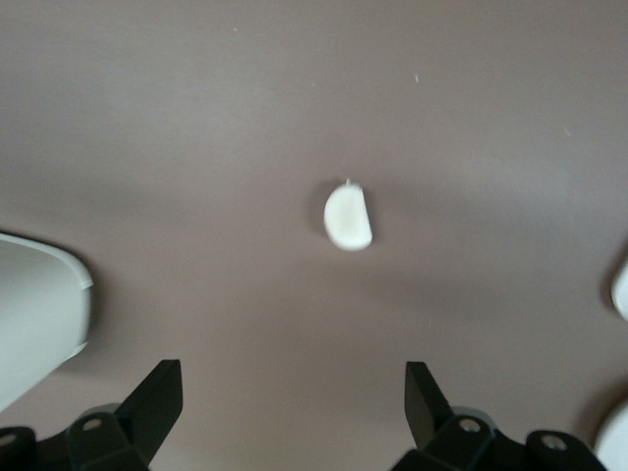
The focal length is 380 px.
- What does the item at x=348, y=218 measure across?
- ~4.4 centimetres
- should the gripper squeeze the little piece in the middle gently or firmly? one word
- Gently
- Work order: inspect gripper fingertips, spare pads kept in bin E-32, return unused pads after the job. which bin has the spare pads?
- Bin E-32
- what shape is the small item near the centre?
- It's a rounded oval with one fairly straight side.
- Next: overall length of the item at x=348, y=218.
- ~6.4 centimetres
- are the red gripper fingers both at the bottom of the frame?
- Yes, but they're black, not red
